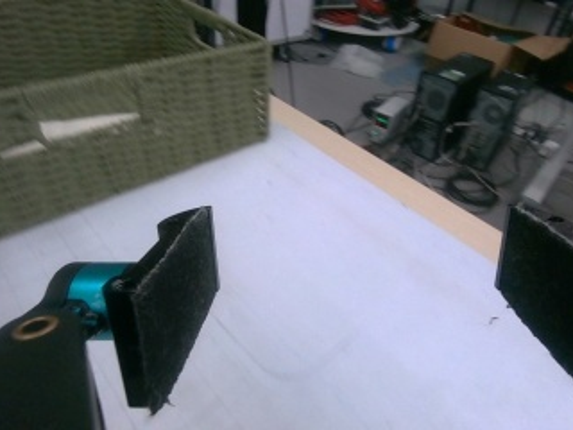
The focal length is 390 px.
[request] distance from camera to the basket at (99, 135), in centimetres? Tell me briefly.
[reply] From where the picture was taken, the basket at (99, 135) is about 36.0 centimeters away.
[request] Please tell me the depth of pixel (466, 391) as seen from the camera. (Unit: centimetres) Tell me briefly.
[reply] The distance between the lens and pixel (466, 391) is 26.6 centimeters.
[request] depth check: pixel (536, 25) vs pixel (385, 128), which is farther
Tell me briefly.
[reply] From the camera's viewpoint, the farther of pixel (536, 25) and pixel (385, 128) is pixel (536, 25).
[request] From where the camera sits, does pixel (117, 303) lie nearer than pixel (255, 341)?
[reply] Yes
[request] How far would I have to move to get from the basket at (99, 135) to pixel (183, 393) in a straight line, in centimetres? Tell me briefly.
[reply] Measured in 3D, the distance from the basket at (99, 135) to pixel (183, 393) is 23.4 centimeters.
